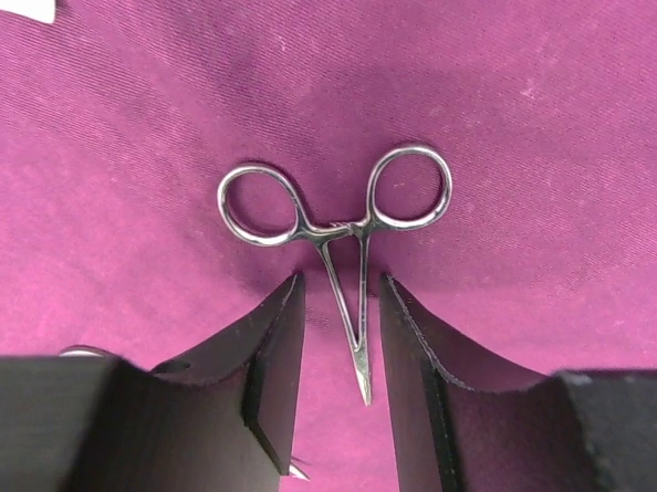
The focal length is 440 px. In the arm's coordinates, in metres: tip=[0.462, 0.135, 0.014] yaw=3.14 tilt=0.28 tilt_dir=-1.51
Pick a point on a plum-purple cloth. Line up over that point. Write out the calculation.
Plum-purple cloth: at (541, 72)
Where the gripper would land: (341, 285)
Gap right in the image ≈ 0.048 m
Gap up in the image ≈ 0.073 m
Image right, in the arm's axes = (cos(yaw), sin(yaw)) = (cos(3.14), sin(3.14)) = (-1.000, 0.002)
Image up, in the arm's axes = (-sin(yaw), cos(yaw)) = (-0.002, -1.000)
Move = gap right × image right + gap up × image up = 0.048 × (-1.000, 0.002) + 0.073 × (-0.002, -1.000) = (-0.048, -0.073) m
New position = tip + move = (0.462, 0.135) + (-0.048, -0.073) = (0.414, 0.062) m
Length of the move = √((-0.048)² + (-0.073)²) = 0.087 m
Already lined up (within 0.02 m)? 0.087 ≥ 0.02, so no
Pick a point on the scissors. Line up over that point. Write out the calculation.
Scissors: at (376, 220)
Where the gripper would land: (341, 285)
Gap right in the image ≈ 0.011 m
Gap up in the image ≈ 0.030 m
Image right, in the arm's axes = (cos(yaw), sin(yaw)) = (cos(3.14), sin(3.14)) = (-1.000, 0.002)
Image up, in the arm's axes = (-sin(yaw), cos(yaw)) = (-0.002, -1.000)
Move = gap right × image right + gap up × image up = 0.011 × (-1.000, 0.002) + 0.030 × (-0.002, -1.000) = (-0.011, -0.030) m
New position = tip + move = (0.462, 0.135) + (-0.011, -0.030) = (0.451, 0.105) m
Length of the move = √((-0.011)² + (-0.030)²) = 0.032 m
Already lined up (within 0.02 m)? 0.032 ≥ 0.02, so no
